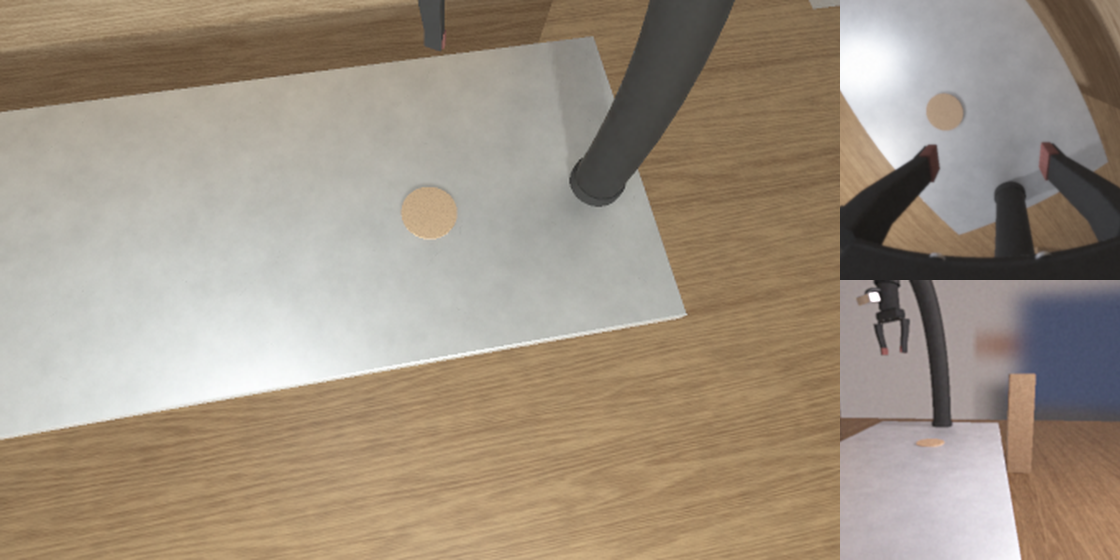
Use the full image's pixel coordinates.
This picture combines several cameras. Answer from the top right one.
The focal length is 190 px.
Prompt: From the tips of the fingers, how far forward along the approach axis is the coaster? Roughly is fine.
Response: approx. 11 in

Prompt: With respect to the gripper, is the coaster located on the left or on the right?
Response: left

